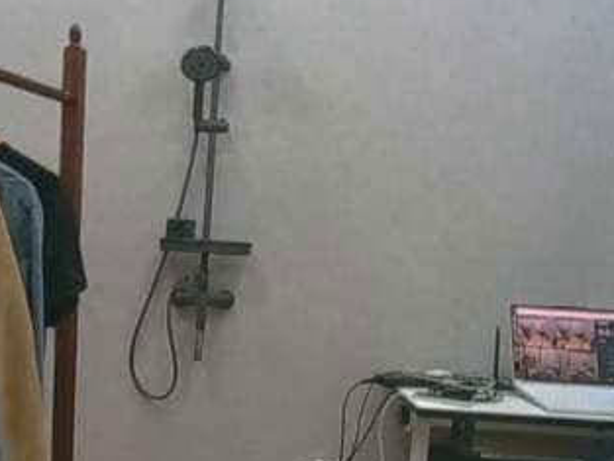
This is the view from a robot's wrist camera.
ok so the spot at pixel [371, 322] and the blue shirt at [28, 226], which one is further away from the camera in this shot The spot at pixel [371, 322]
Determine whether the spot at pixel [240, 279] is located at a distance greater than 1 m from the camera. Yes
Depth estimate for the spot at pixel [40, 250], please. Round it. 1.1 m
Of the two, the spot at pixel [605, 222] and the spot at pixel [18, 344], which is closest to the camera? The spot at pixel [18, 344]
